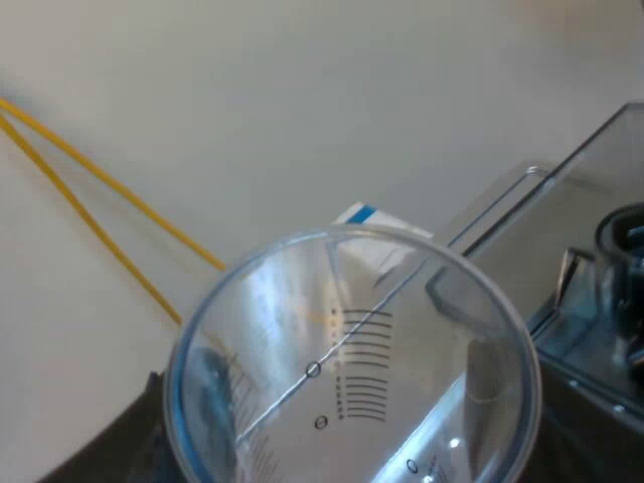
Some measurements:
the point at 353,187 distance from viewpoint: 945 millimeters
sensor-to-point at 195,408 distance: 95 millimeters
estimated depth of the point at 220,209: 933 millimeters
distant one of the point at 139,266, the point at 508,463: the point at 139,266
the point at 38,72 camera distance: 755 millimeters
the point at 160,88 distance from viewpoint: 834 millimeters
